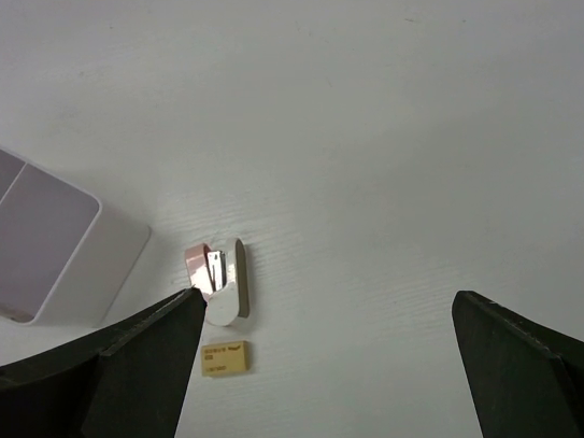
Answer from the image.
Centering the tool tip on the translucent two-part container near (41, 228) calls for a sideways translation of 20 centimeters left.
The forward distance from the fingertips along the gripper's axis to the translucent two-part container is 11 centimeters.
